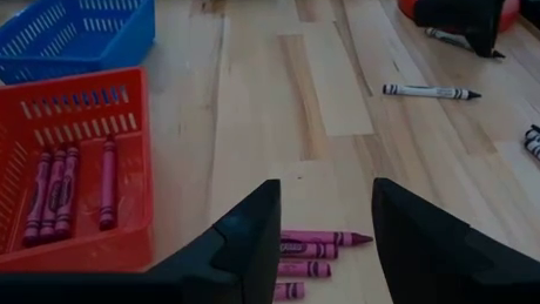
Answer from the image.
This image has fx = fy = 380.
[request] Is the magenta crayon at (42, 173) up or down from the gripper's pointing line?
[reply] In the gripper's own frame, pointing straight at the magenta crayon at (42, 173) requires the gripper to move down.
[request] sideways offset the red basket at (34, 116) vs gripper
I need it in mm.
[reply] For the red basket at (34, 116): 206 millimetres to the left.
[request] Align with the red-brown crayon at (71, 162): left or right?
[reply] From what I can see, left.
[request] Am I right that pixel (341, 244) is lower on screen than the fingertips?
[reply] Yes.
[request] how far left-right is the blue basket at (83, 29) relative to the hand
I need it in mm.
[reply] It's 248 millimetres to the left.
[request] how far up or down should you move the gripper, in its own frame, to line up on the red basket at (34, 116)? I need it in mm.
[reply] For the arm to point straight at the red basket at (34, 116), its up/down shift in the tool frame is 35 millimetres down.
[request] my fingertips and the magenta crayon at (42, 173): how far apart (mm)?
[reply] It's 254 millimetres.
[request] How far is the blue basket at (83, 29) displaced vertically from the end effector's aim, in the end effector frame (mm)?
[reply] Target offset 11 millimetres up.
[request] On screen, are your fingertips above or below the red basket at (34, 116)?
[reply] In the picture, the fingertips are below the red basket at (34, 116).
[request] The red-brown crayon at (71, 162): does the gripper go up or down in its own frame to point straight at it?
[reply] In the gripper frame, the vertical direction toward the red-brown crayon at (71, 162) is down.
